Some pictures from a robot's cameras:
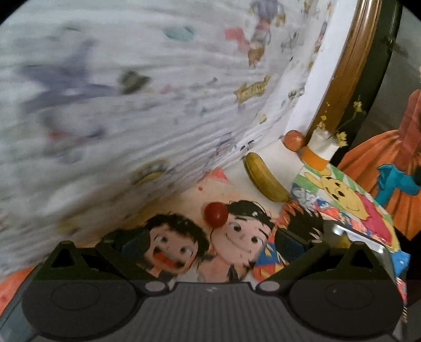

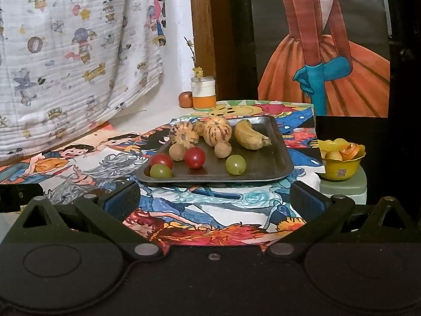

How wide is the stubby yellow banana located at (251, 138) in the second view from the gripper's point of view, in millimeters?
About 33 mm
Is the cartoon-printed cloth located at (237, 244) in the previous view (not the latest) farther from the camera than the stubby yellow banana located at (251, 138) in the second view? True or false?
False
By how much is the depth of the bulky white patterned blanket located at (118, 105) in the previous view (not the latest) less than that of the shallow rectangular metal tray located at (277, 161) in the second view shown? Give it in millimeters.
214 mm
